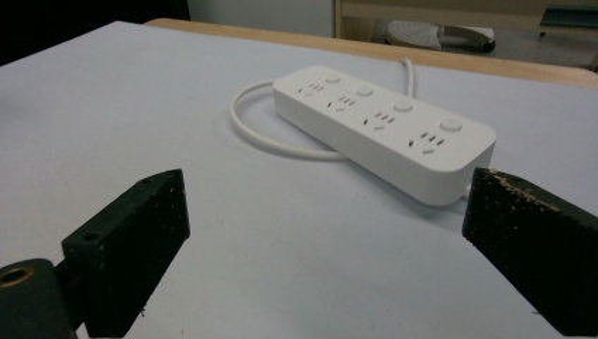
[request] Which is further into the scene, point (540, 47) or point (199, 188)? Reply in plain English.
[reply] Looks like point (540, 47).
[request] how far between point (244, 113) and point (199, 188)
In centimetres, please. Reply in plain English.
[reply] Close to 11.3 centimeters.
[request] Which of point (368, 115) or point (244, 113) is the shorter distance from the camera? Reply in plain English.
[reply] It looks like point (368, 115) is nearer.
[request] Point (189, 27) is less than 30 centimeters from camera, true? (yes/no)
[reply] No
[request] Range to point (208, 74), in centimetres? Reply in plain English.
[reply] The depth is 41.5 centimeters.
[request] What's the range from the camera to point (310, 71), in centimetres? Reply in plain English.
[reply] Its depth is about 32.6 centimeters.
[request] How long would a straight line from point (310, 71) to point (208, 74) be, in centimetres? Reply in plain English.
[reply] About 16.5 centimeters apart.
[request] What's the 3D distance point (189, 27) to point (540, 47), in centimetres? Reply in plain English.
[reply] It comes to 211.0 centimeters.
